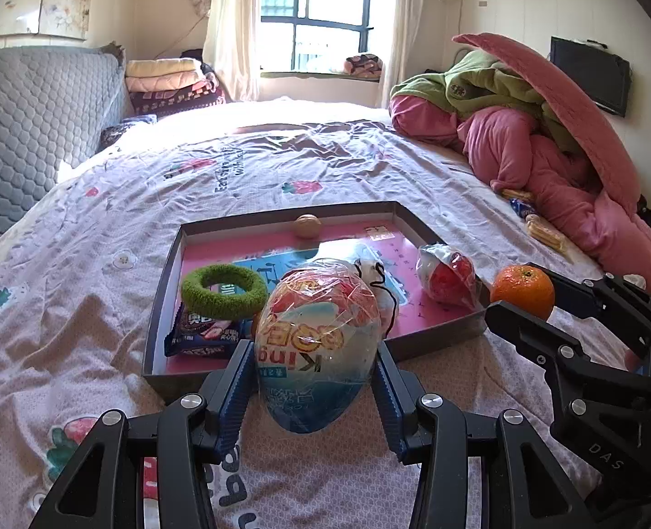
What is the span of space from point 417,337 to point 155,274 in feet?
0.947

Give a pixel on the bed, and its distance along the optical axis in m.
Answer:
[91,244], 0.307 m

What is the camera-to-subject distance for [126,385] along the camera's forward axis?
7.03 inches

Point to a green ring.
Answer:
(224, 292)

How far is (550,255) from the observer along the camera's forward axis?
359mm

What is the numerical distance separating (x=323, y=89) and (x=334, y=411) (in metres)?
3.082

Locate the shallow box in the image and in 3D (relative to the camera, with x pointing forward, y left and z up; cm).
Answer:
(169, 276), at (26.2, 16.3, -1.2)

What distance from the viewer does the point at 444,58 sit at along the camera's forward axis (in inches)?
100.64

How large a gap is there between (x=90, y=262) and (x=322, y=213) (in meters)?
0.329

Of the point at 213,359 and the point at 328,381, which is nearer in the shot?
the point at 328,381

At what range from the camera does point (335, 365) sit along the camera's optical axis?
0.310ft

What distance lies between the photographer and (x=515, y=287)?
0.395ft

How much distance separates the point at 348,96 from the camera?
2.649m

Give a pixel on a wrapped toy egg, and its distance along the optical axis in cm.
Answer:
(317, 344), 9.5 cm

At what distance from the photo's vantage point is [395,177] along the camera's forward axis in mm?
559

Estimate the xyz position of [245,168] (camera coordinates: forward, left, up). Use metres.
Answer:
(0.545, 0.163, 0.199)

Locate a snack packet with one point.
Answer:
(203, 333)

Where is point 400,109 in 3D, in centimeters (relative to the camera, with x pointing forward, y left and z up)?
(93.3, -29.0, 59.1)

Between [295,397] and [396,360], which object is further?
[396,360]

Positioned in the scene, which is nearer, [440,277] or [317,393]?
[317,393]

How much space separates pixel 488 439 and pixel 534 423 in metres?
0.185

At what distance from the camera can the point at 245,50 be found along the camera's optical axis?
6.356ft
